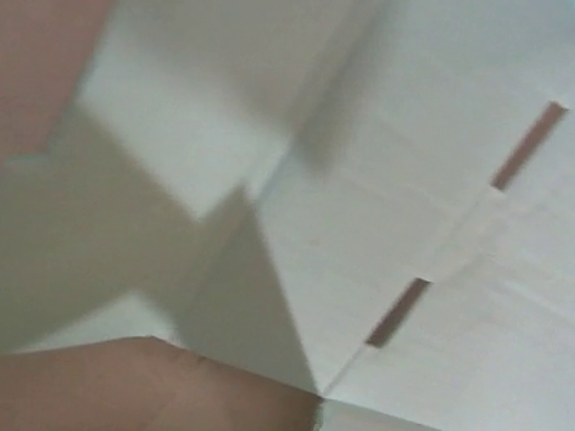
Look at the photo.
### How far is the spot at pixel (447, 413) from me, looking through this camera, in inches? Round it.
About 6 in from the camera.

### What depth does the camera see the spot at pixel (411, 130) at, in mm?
Somewhere near 110 mm.

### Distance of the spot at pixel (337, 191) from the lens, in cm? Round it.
11 cm, roughly.

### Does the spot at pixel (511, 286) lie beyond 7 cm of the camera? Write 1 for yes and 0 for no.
1

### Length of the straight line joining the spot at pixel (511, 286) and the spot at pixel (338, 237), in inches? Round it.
Roughly 2 in.

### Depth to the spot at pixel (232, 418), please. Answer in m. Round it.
It's 0.13 m away.

